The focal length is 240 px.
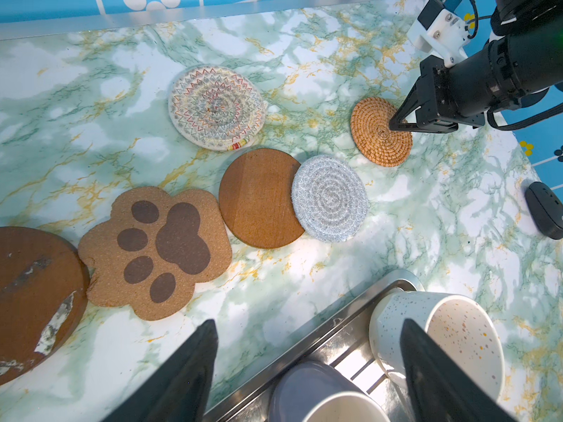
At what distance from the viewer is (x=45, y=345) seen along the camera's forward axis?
206 millimetres

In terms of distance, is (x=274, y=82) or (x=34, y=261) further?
(x=274, y=82)

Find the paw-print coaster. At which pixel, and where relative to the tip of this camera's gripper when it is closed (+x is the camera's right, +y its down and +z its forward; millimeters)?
(160, 252), offset (-124, -9, 143)

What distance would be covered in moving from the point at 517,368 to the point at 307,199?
37.3cm

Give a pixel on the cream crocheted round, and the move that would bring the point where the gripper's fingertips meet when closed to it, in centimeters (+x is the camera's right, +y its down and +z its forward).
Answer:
(216, 106), offset (-8.5, -16.3, 18.7)

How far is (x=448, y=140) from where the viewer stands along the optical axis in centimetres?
37.2

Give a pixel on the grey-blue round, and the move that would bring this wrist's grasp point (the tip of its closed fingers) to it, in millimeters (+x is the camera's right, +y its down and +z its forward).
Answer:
[330,197], offset (52, -61, 189)

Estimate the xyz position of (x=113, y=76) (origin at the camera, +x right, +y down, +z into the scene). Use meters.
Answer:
(-0.182, -0.138, 0.270)

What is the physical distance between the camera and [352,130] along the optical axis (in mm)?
324

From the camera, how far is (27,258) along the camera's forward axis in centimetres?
21.6

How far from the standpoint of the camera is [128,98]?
0.882 ft

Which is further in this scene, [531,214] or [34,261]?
[531,214]

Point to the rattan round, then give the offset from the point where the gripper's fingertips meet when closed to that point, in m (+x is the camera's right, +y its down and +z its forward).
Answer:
[376,141], offset (0.130, -0.140, 0.231)

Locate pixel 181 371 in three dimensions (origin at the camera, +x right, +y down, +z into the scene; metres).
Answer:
(-0.029, 0.044, 0.076)

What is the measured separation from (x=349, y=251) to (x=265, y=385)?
15.7cm

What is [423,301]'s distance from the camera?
210 millimetres

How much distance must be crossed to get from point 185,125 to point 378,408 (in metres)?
0.301

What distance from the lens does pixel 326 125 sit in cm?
32.0

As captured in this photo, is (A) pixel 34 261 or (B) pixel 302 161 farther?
(B) pixel 302 161

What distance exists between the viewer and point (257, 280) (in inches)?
10.29

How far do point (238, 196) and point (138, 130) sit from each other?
0.411 feet
